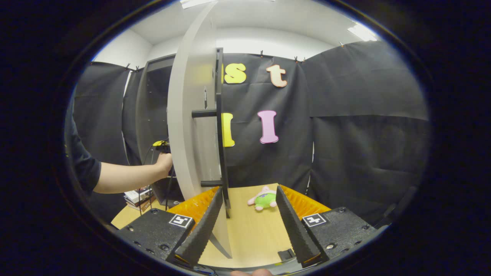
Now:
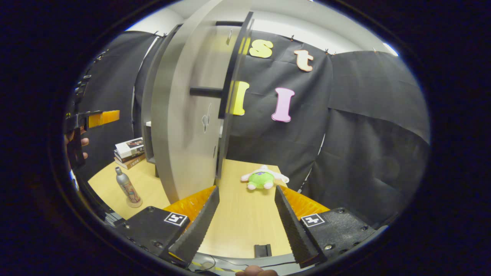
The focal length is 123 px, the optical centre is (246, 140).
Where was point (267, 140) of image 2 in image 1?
[262, 162]
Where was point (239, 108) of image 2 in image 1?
[229, 139]
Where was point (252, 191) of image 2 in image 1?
[260, 211]
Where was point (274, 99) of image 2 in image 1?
[259, 124]
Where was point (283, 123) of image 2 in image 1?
[272, 143]
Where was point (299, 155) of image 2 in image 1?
[295, 167]
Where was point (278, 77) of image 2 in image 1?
[257, 100]
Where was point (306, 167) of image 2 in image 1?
[304, 175]
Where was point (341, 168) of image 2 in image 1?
[337, 169]
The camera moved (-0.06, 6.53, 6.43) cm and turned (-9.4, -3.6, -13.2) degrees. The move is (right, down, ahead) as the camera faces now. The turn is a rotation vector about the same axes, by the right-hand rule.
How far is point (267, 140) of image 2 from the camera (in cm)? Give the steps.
Same point in image 1: (262, 162)
Lens distortion: small
With the camera's turn undone = (262, 162) rotated by (9.4, 3.6, 13.2) degrees = (266, 146)
Parallax in y = 146 - 140 = 6 px, too small to triangulate
Depth ≈ 89.1 cm
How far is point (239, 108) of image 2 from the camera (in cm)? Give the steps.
Same point in image 1: (229, 139)
Lens distortion: too large to triangulate
Depth ≈ 81.8 cm
